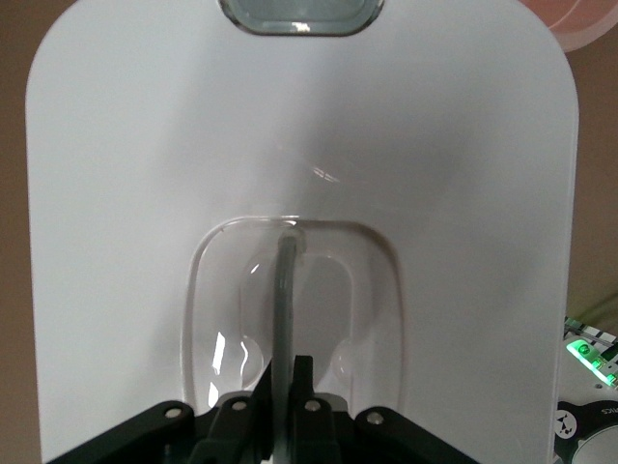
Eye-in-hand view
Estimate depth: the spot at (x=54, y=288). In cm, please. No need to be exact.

Estimated at 17 cm.

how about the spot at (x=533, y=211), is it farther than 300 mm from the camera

no

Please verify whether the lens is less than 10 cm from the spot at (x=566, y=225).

no

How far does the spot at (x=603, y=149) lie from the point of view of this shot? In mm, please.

About 465 mm from the camera.

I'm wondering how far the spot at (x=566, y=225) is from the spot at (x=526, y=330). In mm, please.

Approximately 50 mm.

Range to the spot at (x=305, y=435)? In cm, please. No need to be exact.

I'd estimate 10 cm.

